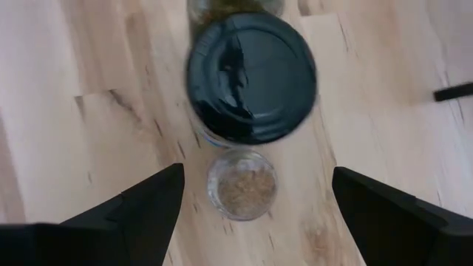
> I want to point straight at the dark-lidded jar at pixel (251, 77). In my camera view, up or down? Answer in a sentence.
Head up to aim at the dark-lidded jar at pixel (251, 77).
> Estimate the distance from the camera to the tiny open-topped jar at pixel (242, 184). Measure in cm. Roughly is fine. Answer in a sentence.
It's about 12 centimeters away.
